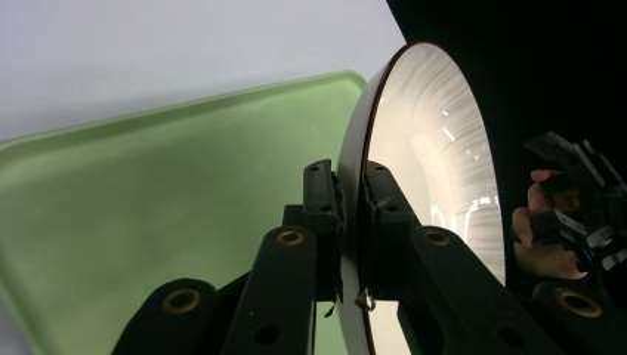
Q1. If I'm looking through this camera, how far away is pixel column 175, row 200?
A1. 22 cm

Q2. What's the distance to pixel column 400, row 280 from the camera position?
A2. 8 cm

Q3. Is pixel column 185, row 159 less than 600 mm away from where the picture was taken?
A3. yes

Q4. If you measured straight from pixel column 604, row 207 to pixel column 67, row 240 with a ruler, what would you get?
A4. 43 cm

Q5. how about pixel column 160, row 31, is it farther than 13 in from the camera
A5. no

